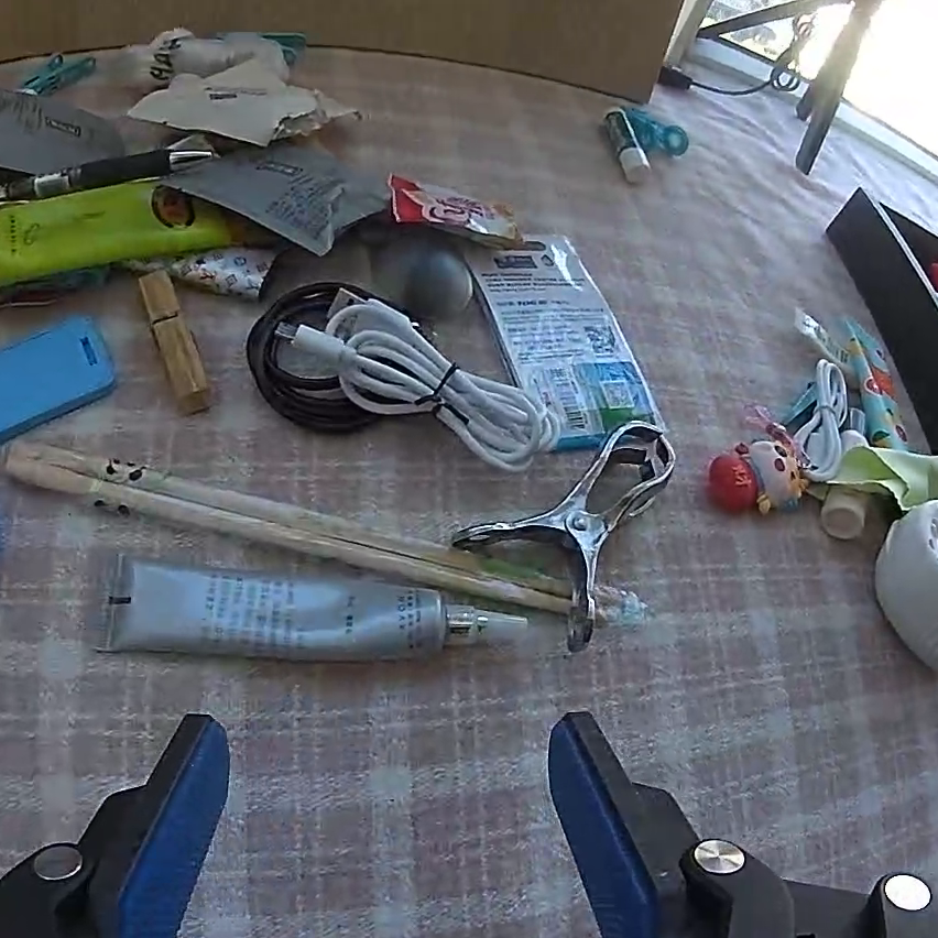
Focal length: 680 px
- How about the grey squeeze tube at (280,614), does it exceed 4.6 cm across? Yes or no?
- No.
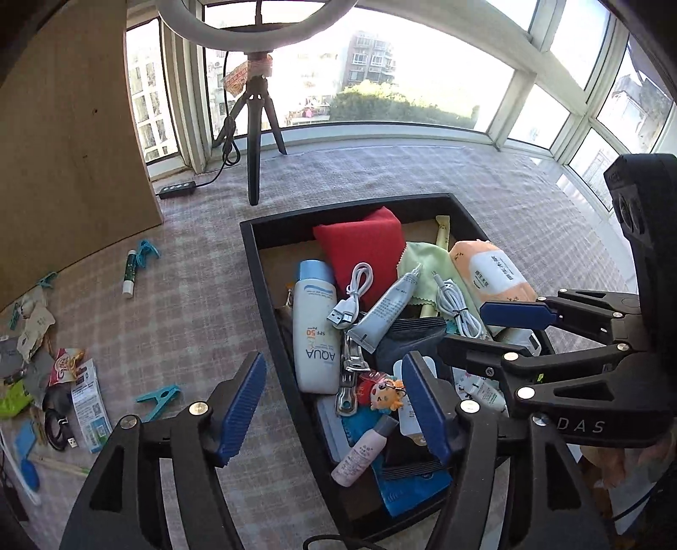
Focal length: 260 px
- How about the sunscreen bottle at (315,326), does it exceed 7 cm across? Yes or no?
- No.
